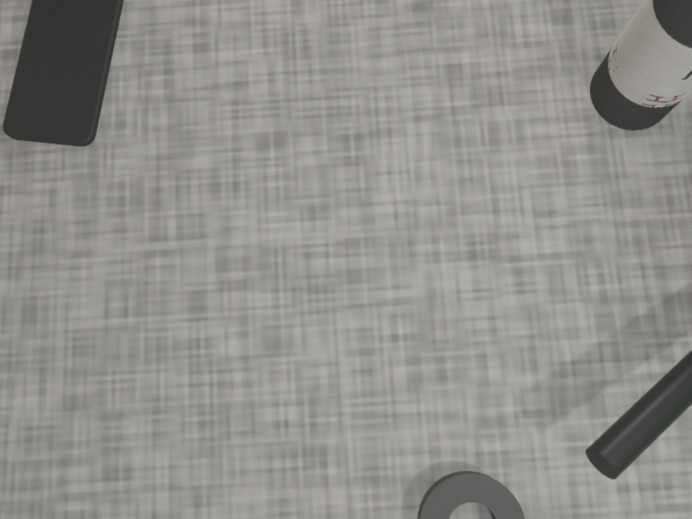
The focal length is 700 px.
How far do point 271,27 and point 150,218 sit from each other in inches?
6.81

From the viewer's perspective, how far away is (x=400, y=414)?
46.9 centimetres

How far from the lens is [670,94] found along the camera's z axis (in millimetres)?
448

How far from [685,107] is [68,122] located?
0.453m

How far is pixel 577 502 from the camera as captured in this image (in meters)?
0.454

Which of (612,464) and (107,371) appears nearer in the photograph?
(612,464)

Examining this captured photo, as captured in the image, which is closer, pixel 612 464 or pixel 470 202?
pixel 612 464

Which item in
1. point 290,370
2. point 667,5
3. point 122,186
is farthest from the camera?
point 122,186

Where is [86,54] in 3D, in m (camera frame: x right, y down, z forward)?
(-0.195, -0.154, 0.522)

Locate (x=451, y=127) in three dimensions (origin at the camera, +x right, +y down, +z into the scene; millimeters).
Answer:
(78, -97, 511)

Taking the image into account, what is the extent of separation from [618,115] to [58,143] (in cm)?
40.6

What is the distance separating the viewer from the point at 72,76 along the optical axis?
1.702ft

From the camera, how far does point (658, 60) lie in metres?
0.418

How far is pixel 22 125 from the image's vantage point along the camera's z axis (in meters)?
0.512

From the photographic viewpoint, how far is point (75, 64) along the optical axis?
20.50 inches

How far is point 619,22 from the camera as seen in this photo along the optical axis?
1.721 ft

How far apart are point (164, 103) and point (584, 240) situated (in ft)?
1.059

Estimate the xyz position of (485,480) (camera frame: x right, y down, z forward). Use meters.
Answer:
(0.089, 0.140, 0.441)

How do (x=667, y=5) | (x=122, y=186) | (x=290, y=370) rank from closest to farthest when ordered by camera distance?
(x=667, y=5), (x=290, y=370), (x=122, y=186)

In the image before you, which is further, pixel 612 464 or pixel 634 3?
pixel 634 3

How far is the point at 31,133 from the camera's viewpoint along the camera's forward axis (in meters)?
0.510

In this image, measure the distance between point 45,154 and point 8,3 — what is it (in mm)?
131

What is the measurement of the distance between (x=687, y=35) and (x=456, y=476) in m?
0.293
